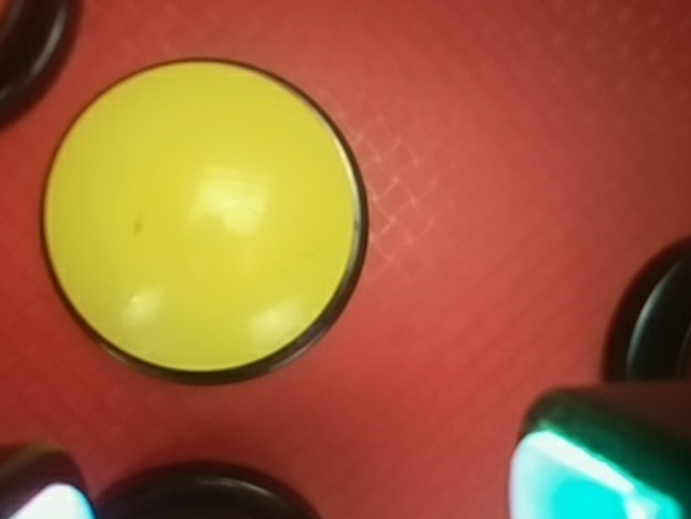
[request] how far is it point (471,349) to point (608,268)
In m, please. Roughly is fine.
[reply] 0.05 m
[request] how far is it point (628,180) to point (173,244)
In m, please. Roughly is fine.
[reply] 0.14 m
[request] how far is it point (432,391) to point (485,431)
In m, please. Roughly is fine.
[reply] 0.02 m
